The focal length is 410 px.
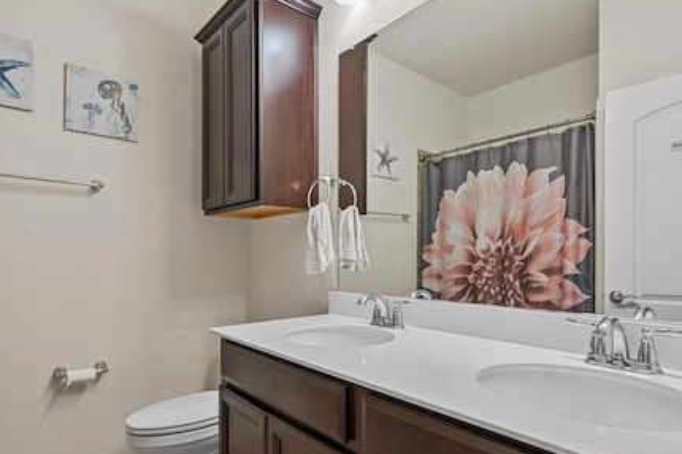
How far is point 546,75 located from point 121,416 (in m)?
2.31

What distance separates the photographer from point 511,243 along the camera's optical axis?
1.23 meters

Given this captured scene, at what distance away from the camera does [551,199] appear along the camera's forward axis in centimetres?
115

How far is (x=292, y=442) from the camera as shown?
106 cm

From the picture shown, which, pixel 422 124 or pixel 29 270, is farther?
pixel 29 270

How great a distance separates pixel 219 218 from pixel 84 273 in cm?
72

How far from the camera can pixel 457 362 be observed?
949 mm

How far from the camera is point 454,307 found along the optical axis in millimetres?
1334

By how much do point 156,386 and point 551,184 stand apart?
81.8 inches

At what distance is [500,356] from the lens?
3.24 feet

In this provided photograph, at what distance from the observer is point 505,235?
1.25 metres

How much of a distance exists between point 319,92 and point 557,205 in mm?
1295

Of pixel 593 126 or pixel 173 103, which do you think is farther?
pixel 173 103

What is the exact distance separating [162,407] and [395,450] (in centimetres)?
139

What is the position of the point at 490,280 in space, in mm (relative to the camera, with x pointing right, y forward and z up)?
(484, 1271, -173)

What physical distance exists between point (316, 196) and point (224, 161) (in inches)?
19.3

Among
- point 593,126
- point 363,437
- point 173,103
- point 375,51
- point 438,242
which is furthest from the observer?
point 173,103

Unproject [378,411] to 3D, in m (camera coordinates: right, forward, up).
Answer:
(0.08, 0.83, -0.39)

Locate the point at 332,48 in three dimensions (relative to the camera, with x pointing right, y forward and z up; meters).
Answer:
(-0.03, 2.00, 0.83)

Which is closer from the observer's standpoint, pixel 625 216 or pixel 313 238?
pixel 625 216

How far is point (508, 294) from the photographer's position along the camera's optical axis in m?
1.22

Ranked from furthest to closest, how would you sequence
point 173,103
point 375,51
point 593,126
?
point 173,103 → point 375,51 → point 593,126

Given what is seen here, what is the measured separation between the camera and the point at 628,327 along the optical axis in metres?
0.91
